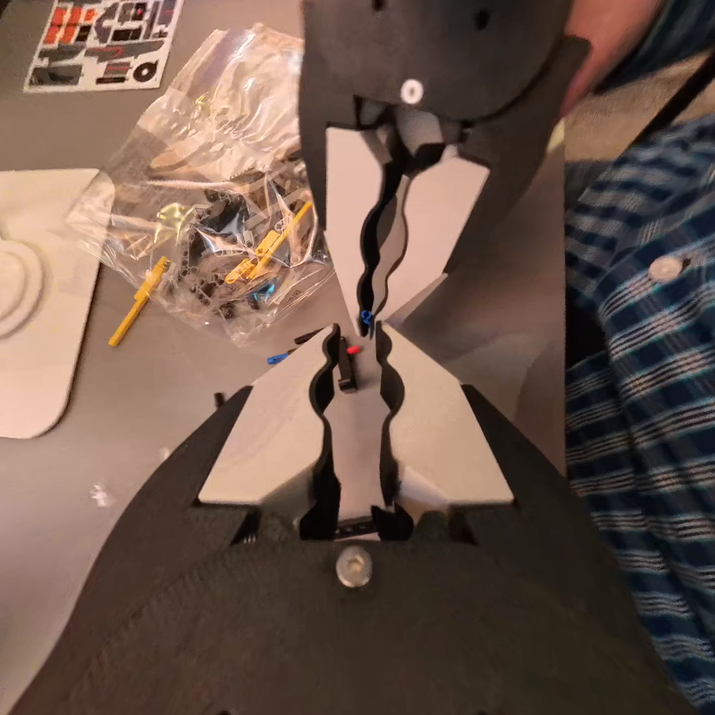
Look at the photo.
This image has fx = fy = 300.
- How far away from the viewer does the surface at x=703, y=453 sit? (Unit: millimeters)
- roughly 127 millimeters
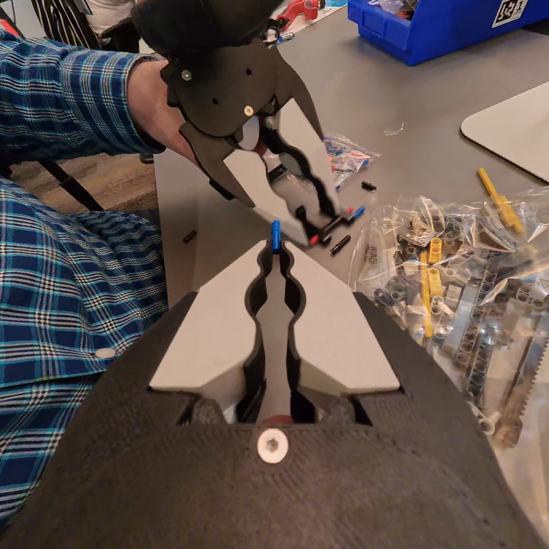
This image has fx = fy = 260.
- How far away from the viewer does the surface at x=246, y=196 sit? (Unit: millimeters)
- roughly 196 millimeters
